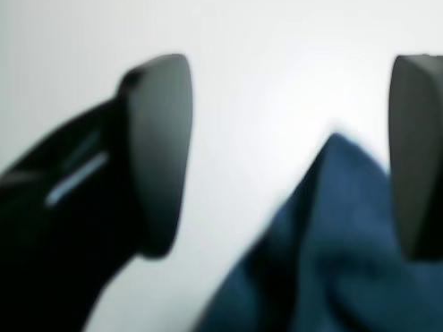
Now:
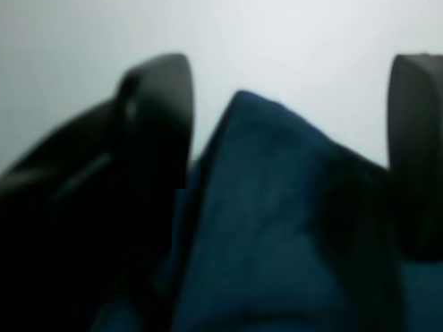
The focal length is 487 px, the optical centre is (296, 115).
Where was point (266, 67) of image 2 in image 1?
[317, 124]
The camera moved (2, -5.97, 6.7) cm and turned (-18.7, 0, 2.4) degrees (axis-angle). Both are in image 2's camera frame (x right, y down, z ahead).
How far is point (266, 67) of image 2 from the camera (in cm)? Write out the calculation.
Match in image 1: (317, 124)
Lens distortion: small
Without the rotation = (317, 124) rotated by (18.7, 0, -2.4) degrees = (315, -41)
Parallax in y = -41 − 67 = -108 px
Pixels from centre = -41 − 115 = -156 px
Depth = (focal length × move down − pixels from centre × move ahead) / parallax = (487 × (-5.97) − (-156) × 6.7) / (-108) = (-2907.39 − (-1045.2)) / (-108) = -1862.19 / (-108) = 17.2 cm
